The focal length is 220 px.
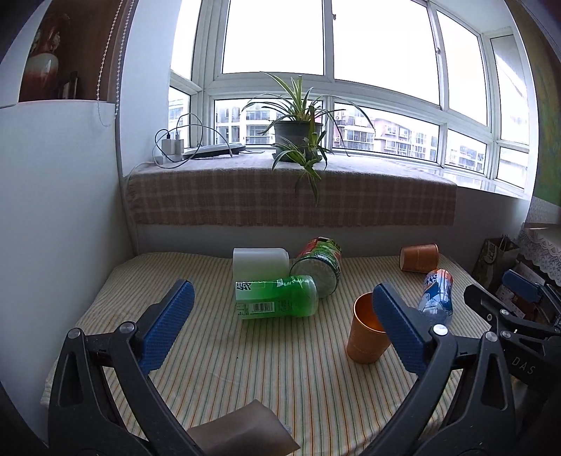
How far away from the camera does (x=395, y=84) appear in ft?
3.386

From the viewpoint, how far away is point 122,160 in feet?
1.378

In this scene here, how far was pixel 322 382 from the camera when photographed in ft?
0.680

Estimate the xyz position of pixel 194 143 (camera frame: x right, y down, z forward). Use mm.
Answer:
(-468, -429, 1047)

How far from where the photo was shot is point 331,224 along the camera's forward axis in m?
0.498

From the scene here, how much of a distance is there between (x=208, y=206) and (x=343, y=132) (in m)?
0.986

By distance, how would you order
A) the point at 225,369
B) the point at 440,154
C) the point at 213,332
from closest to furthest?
1. the point at 225,369
2. the point at 213,332
3. the point at 440,154

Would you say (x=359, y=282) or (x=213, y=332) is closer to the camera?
(x=213, y=332)

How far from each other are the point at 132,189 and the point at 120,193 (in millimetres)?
45

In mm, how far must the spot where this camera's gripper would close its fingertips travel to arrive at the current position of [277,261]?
229

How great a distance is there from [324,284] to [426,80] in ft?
5.191

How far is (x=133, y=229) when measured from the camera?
0.481 meters

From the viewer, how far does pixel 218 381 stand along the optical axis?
20.2 cm

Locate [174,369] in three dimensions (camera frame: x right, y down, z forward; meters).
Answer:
(-0.137, 0.188, 0.204)

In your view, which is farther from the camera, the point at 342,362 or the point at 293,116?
the point at 293,116

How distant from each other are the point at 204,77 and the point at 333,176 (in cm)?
98.3

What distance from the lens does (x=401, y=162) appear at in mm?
1146

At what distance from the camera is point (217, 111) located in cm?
106.6

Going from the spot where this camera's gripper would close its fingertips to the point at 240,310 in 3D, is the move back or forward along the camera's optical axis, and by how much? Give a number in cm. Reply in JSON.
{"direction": "forward", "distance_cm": 14.9}

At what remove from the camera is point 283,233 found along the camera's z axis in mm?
505

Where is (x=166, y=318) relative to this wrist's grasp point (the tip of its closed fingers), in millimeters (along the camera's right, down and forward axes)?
(-50, 7, -53)

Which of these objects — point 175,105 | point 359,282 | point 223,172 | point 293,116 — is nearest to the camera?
point 359,282

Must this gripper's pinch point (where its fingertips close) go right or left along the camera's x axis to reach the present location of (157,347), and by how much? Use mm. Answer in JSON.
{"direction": "left", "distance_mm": 50}

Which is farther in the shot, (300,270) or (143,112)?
(143,112)

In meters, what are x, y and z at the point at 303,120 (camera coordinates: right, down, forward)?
(0.059, -0.272, 0.526)

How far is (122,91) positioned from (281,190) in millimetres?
489

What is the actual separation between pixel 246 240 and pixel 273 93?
88.8 centimetres
